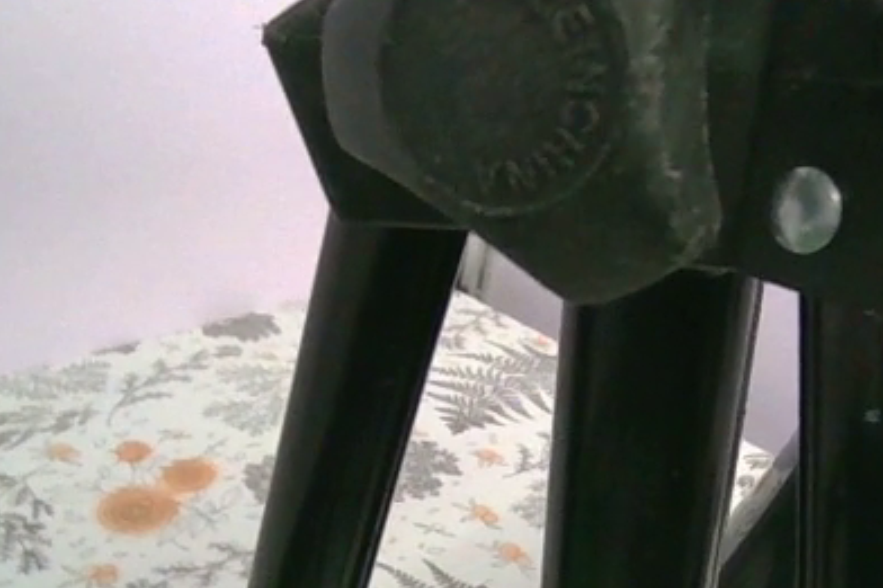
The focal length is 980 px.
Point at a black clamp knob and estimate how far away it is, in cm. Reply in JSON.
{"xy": [519, 43], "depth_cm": 6.0}
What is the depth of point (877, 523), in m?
0.081
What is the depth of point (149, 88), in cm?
58.8
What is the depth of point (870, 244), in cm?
6.6
